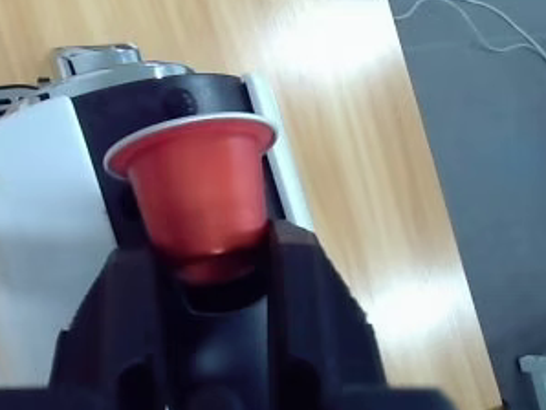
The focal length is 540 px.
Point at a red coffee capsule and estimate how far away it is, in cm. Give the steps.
Position in the image: (191, 182)
Edge pixels: (190, 118), (190, 282)
Size in pixels = 282 - 118 = 164 px
Real size ≈ 3.3 cm
Depth = focal length · real size / size in pixels = 540 · 3.3 / 164 = 10.9 cm
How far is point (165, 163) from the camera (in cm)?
10.7
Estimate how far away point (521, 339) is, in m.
1.705
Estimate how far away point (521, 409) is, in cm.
167.2
